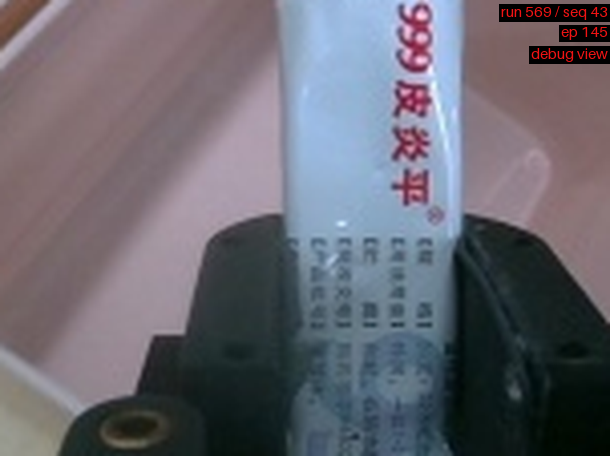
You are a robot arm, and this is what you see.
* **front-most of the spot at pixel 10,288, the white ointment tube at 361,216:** the white ointment tube at 361,216
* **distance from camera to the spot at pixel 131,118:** 311 mm
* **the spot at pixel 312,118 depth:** 99 mm
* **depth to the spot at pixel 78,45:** 219 mm
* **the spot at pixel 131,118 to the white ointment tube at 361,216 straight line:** 227 mm
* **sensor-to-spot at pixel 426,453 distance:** 98 mm
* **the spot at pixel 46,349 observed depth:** 289 mm
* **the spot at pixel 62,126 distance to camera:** 254 mm
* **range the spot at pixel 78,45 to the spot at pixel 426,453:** 157 mm
